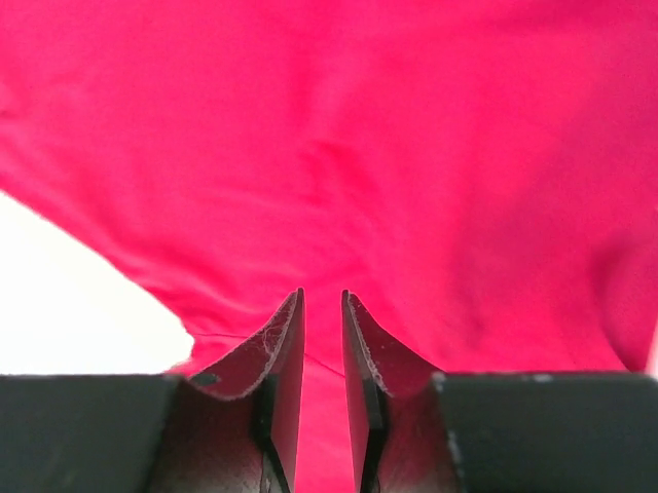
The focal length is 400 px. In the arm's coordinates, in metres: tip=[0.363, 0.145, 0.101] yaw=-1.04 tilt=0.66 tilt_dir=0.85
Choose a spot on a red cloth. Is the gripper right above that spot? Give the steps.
Red cloth: at (444, 159)
Where the gripper would land: (359, 248)
Error right in the picture ~ 0.044 m
Error up in the picture ~ 0.049 m
Picture right, in the arm's axes = (cos(yaw), sin(yaw)) = (cos(-1.04), sin(-1.04)) = (0.506, -0.862)
Picture up, in the arm's axes = (-sin(yaw), cos(yaw)) = (0.862, 0.506)
Move = error right * picture right + error up * picture up = 0.044 * (0.506, -0.862) + 0.049 * (0.862, 0.506) = (0.065, -0.013) m
Goal = tip + move = (0.363, 0.145) + (0.065, -0.013) = (0.428, 0.132) m
Distance to move = sqrt(0.065**2 + (-0.013)**2) = 0.066 m
Lined up (within 0.02 m)? 0.066 >= 0.02, so no
